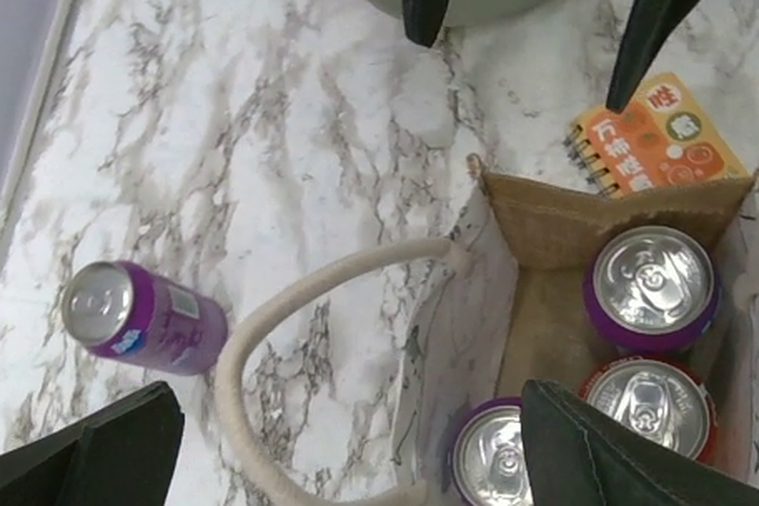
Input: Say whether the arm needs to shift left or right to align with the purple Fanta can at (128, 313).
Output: Left
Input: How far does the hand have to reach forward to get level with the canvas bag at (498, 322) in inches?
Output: Roughly 7.0 inches
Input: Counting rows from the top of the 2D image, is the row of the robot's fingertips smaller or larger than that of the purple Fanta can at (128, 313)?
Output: Larger
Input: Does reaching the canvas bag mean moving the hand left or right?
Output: Right
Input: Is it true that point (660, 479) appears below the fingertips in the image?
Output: Yes
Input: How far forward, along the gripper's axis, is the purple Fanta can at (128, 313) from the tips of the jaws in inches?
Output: Roughly 7.0 inches
